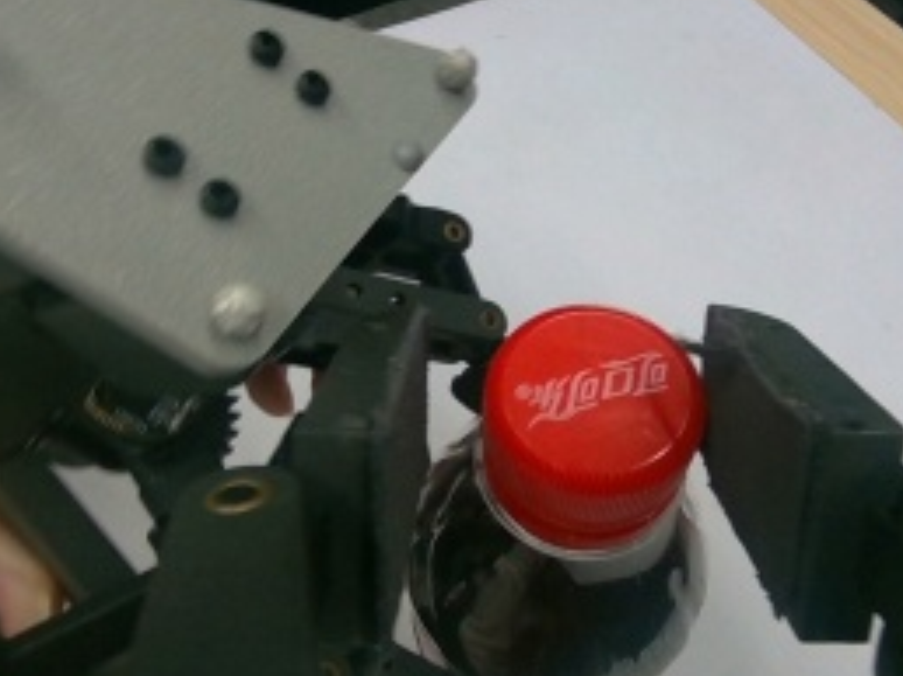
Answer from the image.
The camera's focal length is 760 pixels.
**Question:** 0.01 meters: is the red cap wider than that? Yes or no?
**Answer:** yes

